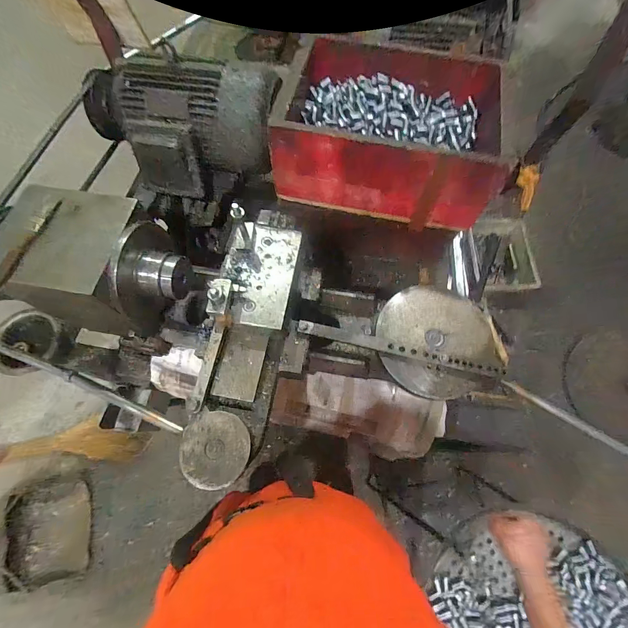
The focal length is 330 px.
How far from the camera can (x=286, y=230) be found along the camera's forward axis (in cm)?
56.7

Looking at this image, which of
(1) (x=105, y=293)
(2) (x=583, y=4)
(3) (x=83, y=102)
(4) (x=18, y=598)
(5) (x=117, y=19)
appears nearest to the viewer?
(1) (x=105, y=293)

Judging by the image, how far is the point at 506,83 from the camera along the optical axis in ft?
2.350

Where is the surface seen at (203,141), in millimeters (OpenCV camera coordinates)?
(-203, -318, 610)

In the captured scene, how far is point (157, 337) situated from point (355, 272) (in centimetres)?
43.6

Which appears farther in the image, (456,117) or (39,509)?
(39,509)

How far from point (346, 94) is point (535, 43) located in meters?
0.418

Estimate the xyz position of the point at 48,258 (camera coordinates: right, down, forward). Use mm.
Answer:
(-351, -73, 439)

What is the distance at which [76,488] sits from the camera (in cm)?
126.7

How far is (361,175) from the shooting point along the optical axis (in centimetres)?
57.0

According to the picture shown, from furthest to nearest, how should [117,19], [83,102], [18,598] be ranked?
[18,598] > [117,19] > [83,102]

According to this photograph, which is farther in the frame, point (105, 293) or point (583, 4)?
point (583, 4)

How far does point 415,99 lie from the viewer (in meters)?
0.565

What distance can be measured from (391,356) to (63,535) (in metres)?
1.444

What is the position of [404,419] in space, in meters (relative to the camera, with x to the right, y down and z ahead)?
(0.171, 0.201, 0.630)

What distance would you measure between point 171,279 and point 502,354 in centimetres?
62.2

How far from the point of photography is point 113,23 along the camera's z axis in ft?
2.380

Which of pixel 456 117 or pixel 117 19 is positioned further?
pixel 117 19

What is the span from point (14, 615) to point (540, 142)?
2018 mm

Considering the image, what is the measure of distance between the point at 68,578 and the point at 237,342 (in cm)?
129.6

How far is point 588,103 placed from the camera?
1.912ft

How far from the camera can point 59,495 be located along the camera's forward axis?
125.6 cm

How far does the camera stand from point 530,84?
0.673 m
